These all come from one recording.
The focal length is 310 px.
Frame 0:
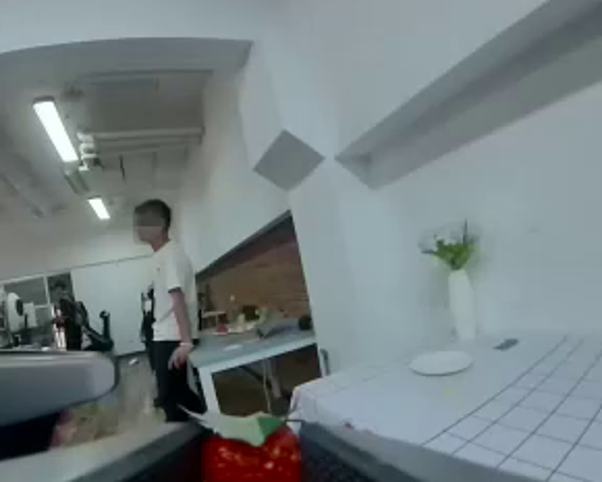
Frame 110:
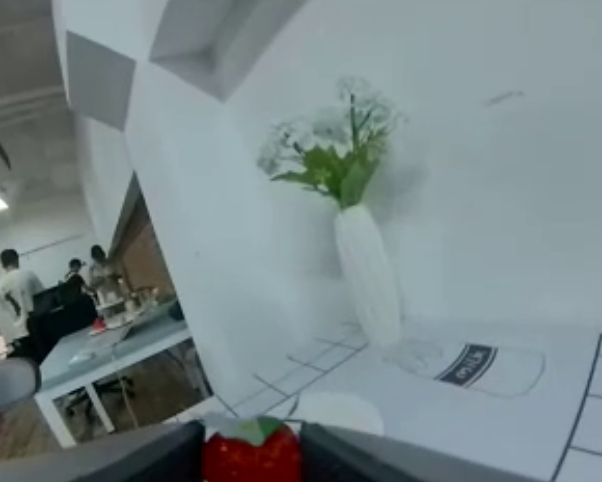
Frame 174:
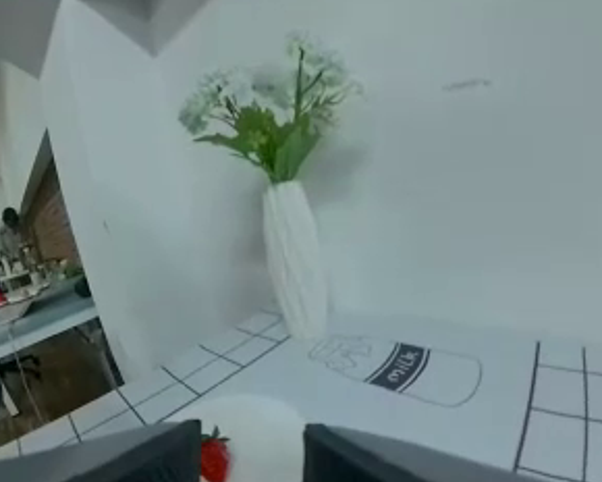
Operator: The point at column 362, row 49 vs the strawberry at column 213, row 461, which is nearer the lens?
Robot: strawberry at column 213, row 461
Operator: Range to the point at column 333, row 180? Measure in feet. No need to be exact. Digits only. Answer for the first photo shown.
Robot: 4
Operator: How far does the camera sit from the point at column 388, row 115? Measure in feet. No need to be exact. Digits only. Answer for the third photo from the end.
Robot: 3
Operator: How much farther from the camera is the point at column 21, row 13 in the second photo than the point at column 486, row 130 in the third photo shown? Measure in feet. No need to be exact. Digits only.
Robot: 4
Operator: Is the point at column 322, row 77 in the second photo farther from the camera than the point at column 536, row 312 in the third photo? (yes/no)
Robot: Yes.
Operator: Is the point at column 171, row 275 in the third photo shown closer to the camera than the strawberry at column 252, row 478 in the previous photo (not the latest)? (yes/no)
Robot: No.
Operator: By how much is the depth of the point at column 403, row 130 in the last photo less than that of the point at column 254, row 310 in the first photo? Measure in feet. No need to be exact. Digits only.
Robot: 7
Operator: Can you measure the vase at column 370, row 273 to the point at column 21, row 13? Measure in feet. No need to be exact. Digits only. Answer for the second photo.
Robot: 10
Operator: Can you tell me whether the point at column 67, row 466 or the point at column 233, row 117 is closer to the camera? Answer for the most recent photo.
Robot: point at column 67, row 466
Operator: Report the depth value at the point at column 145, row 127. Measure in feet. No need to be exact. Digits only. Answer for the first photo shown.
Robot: 11
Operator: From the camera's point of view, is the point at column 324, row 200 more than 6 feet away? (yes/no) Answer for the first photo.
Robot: No.
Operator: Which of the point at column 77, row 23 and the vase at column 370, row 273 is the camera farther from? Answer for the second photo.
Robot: point at column 77, row 23
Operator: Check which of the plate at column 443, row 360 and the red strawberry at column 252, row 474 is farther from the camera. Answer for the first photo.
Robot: plate
